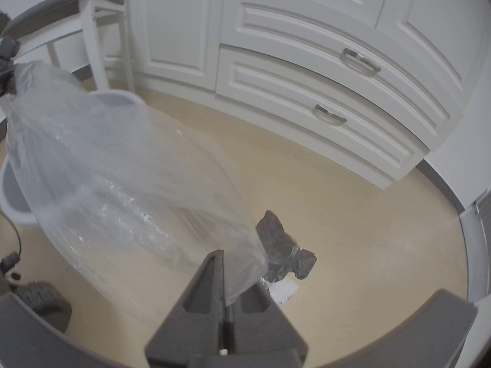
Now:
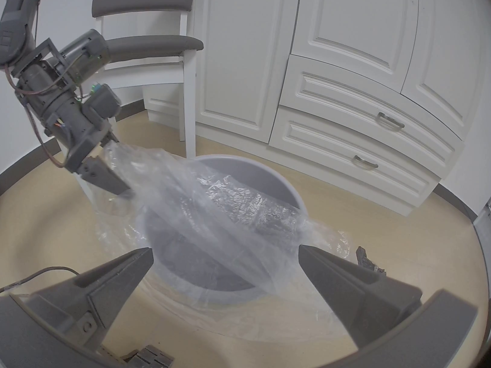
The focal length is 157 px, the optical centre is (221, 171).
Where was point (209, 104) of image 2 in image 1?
[154, 53]
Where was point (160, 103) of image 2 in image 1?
[114, 59]
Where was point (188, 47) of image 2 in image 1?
out of view
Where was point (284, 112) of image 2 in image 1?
[227, 52]
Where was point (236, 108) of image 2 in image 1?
[179, 54]
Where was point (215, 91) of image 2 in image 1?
[158, 38]
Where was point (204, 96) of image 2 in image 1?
[149, 45]
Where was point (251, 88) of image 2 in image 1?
[191, 29]
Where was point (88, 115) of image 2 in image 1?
moved
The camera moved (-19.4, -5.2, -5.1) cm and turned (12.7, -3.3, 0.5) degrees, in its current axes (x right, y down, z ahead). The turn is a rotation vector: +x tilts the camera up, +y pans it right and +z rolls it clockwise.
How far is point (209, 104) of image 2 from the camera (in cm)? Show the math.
In image 1: (154, 53)
Lens distortion: too large to triangulate
Depth by eye ≈ 68.7 cm
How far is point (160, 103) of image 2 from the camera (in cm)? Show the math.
In image 1: (114, 59)
Lens distortion: too large to triangulate
Depth by eye ≈ 82.4 cm
